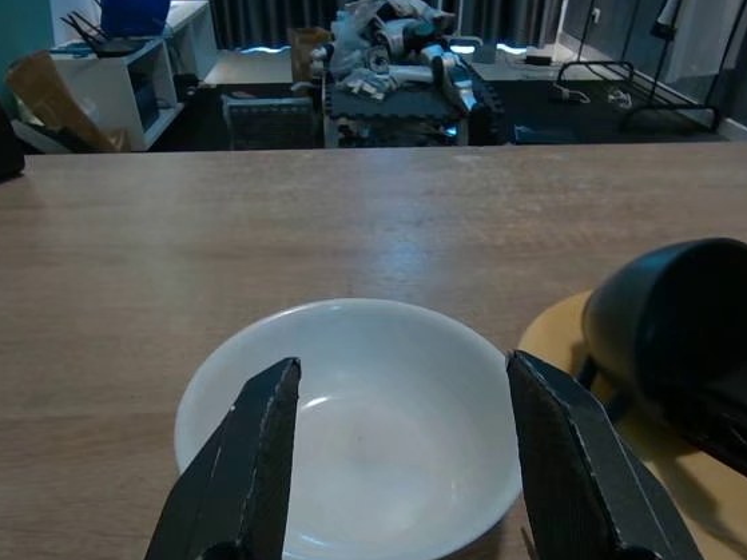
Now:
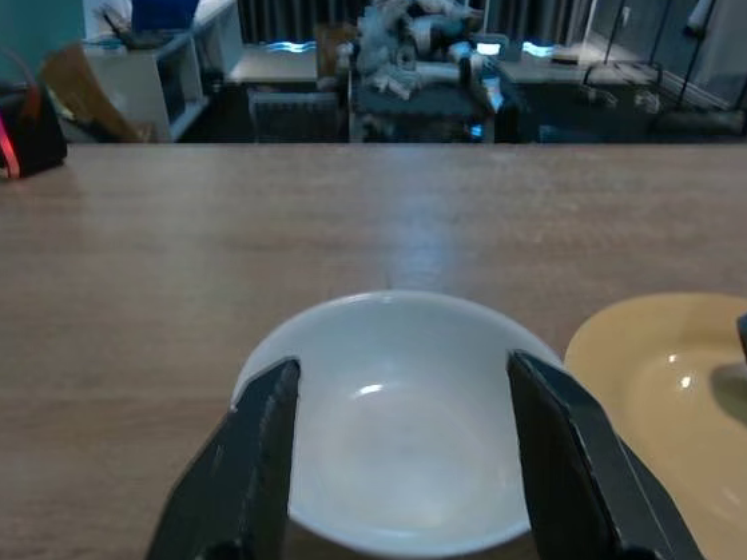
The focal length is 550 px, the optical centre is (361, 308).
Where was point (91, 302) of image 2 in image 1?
[44, 317]
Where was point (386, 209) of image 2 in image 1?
[350, 214]
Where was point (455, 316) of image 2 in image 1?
[410, 322]
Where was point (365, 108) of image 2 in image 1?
[338, 112]
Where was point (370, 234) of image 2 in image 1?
[333, 240]
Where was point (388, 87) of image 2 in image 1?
[361, 90]
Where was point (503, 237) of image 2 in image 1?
[466, 239]
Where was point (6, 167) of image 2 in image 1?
out of view
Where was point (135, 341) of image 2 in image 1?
[89, 356]
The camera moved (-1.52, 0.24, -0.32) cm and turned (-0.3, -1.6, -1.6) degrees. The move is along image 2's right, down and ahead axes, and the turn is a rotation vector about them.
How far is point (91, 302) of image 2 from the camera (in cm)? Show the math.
Same point in image 1: (44, 317)
Lens distortion: small
Without the rotation = (44, 317) rotated by (0.3, 1.6, 1.6) degrees = (64, 305)
Shift in x = 64 - 91 = -27 px
Pixels from centre = 64 - 361 = -297 px
Depth = (focal length * move right - pixels from centre * move ahead) / shift = (550 * (-1.52) - (-297) * (-0.32)) / (-27) = (-836 - 95.04) / (-27) = -931.04 / (-27) = 34.5 cm
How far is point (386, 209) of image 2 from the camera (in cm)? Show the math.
Same point in image 1: (350, 214)
Lens distortion: small
Without the rotation = (350, 214) rotated by (0.3, 1.6, 1.6) degrees = (368, 211)
Shift in x = 368 - 386 = -18 px
Pixels from centre = 368 - 361 = 7 px
Depth = (focal length * move right - pixels from centre * move ahead) / shift = (550 * (-1.52) - 7 * (-0.32)) / (-18) = (-836 - (-2.24)) / (-18) = -833.76 / (-18) = 46.3 cm
